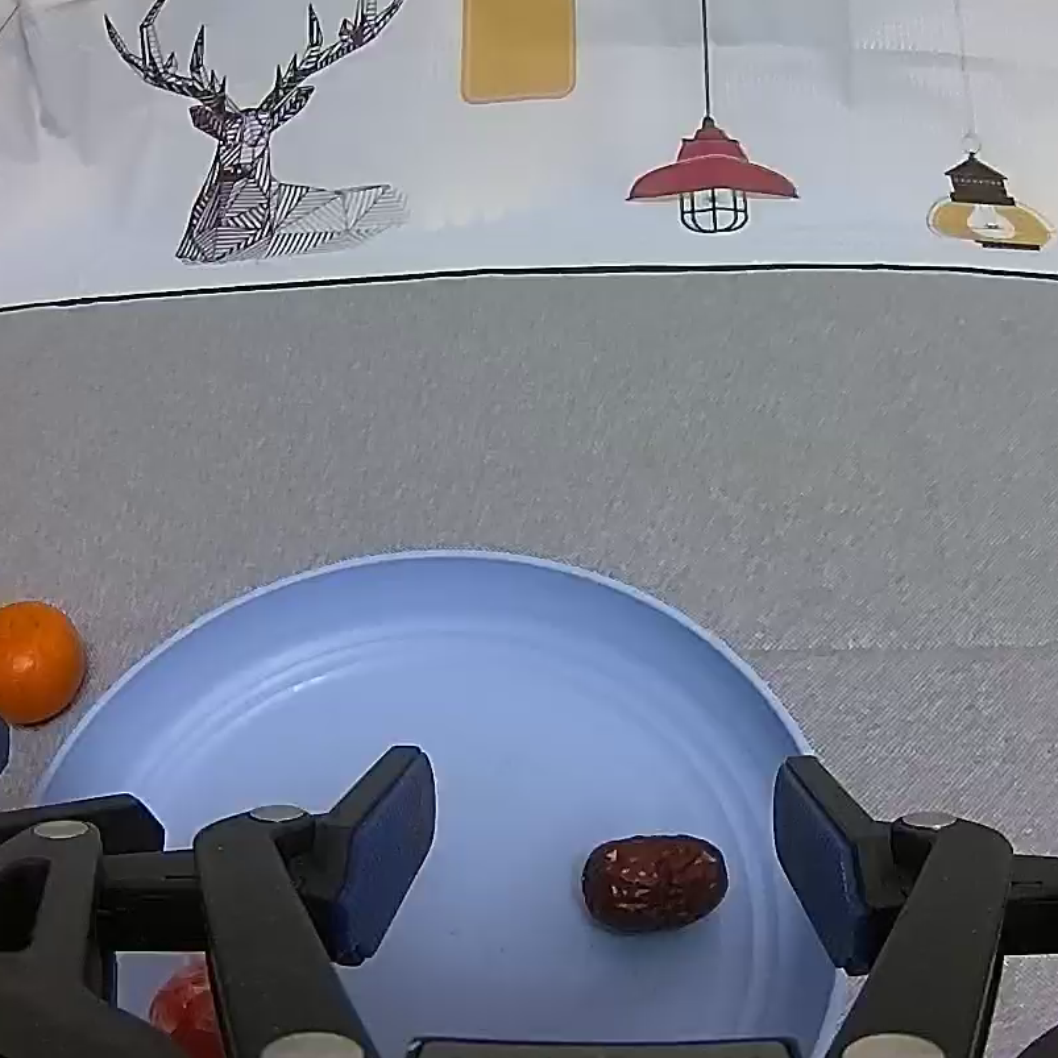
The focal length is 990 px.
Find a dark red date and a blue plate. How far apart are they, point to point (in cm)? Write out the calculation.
Dark red date: pixel (652, 886), depth ≈ 20.9 cm
Blue plate: pixel (482, 688), depth ≈ 26.4 cm
Gap in the image plane ≈ 5.7 cm
Depth gap = 26.4 − 20.9 = 5.5 cm
Straight-line distance = √(gap in the image plane² + depth gap²) = √(5.7² + 5.5²) = 7.9 cm
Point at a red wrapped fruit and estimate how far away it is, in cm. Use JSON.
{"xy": [186, 1017], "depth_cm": 16.2}
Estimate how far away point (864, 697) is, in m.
0.264
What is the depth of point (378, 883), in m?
0.107
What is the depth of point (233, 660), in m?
0.263
